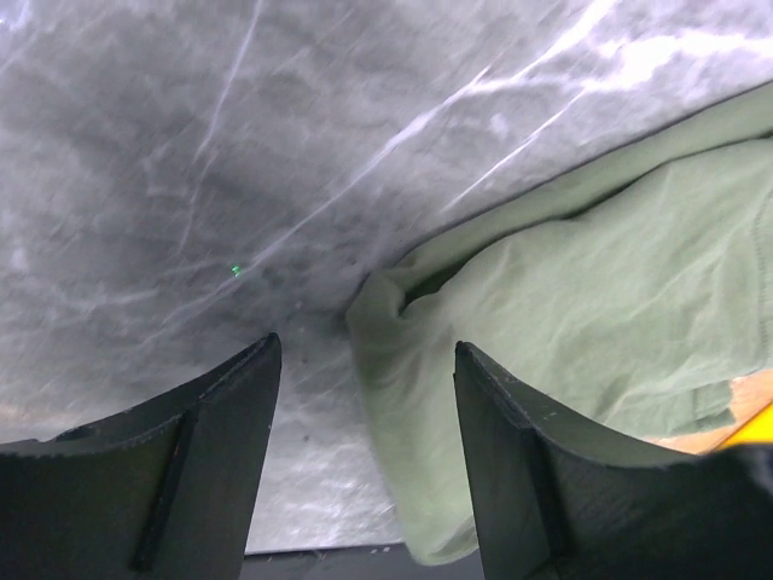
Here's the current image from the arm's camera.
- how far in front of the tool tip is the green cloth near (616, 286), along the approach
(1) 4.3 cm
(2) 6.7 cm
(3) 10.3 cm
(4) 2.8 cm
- 1
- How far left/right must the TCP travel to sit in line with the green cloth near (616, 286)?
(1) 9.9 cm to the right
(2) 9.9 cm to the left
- 1
